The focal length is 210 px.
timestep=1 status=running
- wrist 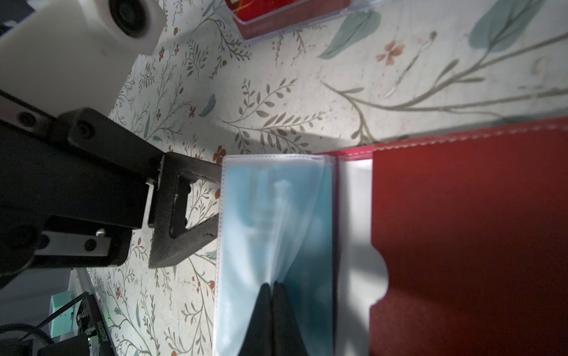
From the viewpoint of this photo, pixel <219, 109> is 18.1 cm away.
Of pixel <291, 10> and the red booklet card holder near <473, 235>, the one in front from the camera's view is the red booklet card holder near <473, 235>.
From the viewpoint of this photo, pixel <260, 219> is 10.1 cm away.
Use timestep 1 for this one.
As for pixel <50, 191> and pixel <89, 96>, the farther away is pixel <89, 96>.
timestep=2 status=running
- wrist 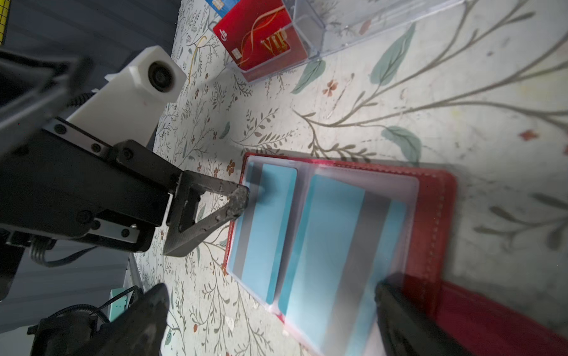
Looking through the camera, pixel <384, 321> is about 9.2 cm away.
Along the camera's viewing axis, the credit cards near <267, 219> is 15.3 cm out.
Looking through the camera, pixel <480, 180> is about 8.5 cm away.
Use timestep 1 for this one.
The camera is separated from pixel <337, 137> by 11.4 cm.
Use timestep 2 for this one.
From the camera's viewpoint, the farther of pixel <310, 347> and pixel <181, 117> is pixel <181, 117>.
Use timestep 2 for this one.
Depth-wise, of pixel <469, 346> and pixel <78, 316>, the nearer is pixel <469, 346>.
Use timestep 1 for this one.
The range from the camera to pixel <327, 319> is 9.2 cm.
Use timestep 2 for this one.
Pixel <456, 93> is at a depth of 9.4 cm.
